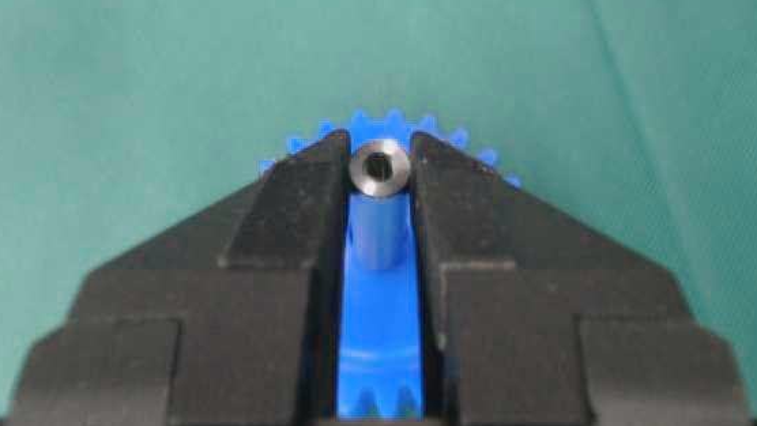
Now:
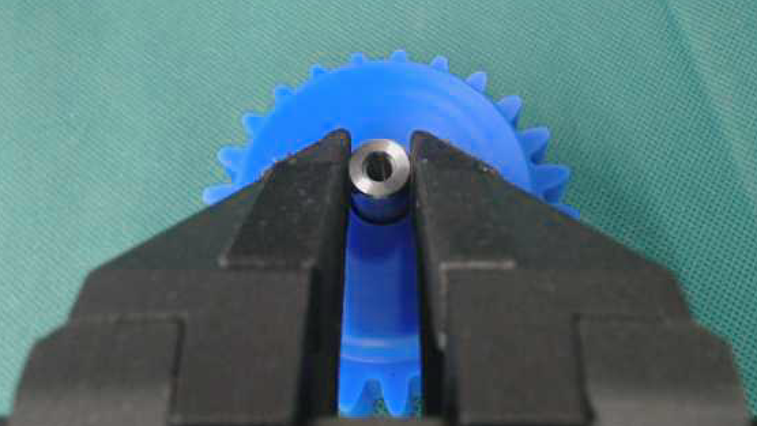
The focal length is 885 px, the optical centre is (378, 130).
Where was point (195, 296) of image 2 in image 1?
on the gripper
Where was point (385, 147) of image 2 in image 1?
moved
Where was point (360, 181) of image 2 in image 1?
moved
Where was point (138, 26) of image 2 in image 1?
[160, 80]
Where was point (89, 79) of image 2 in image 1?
[117, 126]
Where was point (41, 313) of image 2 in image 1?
hidden
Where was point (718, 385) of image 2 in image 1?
on the gripper
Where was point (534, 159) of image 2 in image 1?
hidden
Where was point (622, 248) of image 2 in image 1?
on the gripper
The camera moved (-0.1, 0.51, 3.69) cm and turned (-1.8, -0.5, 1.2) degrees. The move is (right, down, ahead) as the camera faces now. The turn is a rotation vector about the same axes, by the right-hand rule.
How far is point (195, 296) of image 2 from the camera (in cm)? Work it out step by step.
Same point in image 1: it moves with the camera, so can't triangulate
Depth by eye ≈ 8.8 cm
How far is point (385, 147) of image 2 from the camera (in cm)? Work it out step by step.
Same point in image 1: it moved, so can't triangulate
Depth by eye ≈ 14.3 cm
